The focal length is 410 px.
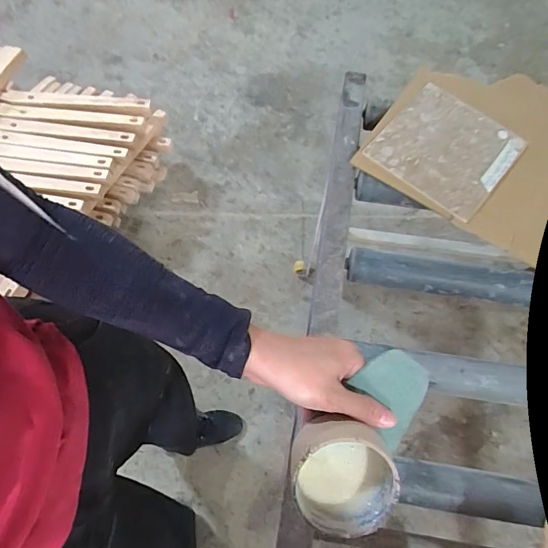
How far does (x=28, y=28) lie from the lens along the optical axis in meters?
1.70

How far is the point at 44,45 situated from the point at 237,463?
171.9cm

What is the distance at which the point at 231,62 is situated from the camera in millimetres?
1608

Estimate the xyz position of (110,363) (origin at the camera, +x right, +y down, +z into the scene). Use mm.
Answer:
(-172, 94, 431)

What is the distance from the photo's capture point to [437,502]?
20.37 inches

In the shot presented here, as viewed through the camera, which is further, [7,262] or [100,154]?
[100,154]

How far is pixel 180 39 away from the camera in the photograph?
5.484 feet

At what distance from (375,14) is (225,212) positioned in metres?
0.99

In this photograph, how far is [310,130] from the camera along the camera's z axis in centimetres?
148.9

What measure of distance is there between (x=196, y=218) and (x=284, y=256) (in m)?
0.34

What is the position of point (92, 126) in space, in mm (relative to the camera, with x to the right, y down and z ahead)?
(-505, -410, 1137)

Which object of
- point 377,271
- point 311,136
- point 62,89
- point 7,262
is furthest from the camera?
point 311,136

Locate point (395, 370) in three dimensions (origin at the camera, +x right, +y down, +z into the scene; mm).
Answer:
(103, 82, 348)

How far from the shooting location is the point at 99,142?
3.657 ft

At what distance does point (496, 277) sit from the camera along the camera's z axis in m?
0.60

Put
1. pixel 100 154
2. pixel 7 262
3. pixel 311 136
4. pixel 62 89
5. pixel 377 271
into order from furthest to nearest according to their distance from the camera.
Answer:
pixel 311 136
pixel 62 89
pixel 100 154
pixel 377 271
pixel 7 262

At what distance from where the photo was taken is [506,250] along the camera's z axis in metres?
0.61

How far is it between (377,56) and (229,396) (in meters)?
1.33

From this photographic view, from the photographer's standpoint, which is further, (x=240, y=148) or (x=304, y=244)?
(x=240, y=148)

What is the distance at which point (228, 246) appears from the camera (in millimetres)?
1371

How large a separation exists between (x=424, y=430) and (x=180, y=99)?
145.1 centimetres

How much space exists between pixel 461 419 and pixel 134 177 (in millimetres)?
1176

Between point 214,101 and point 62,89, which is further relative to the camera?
point 214,101
